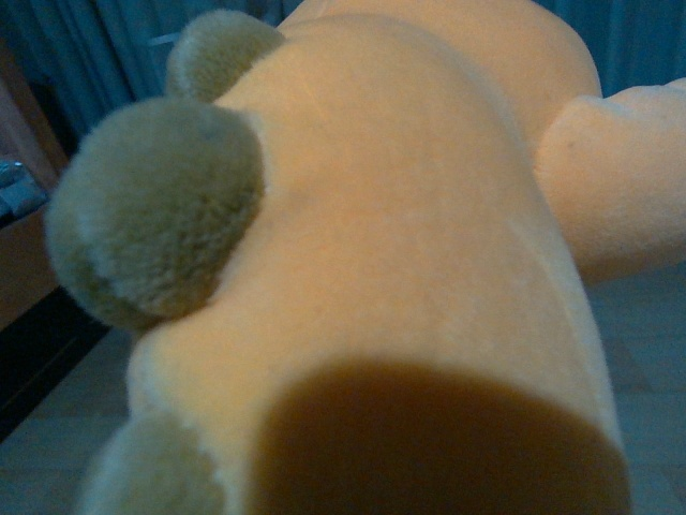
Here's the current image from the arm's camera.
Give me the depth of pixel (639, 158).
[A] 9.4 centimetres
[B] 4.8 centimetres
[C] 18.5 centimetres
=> [A] 9.4 centimetres
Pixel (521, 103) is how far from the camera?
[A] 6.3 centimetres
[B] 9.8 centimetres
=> [B] 9.8 centimetres
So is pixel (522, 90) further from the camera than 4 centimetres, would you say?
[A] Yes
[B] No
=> [A] Yes
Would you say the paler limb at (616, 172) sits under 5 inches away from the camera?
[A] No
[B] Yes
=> [B] Yes
